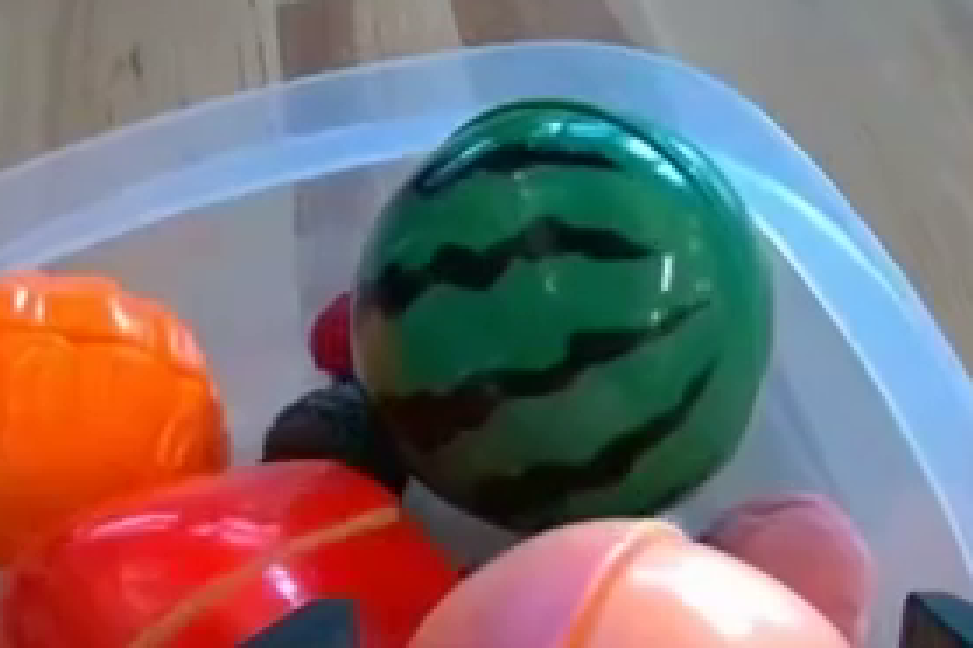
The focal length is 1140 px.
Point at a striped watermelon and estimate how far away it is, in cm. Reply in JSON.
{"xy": [565, 274], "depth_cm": 13.5}
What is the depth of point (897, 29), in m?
0.251
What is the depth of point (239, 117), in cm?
25.4
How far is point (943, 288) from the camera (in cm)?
20.9
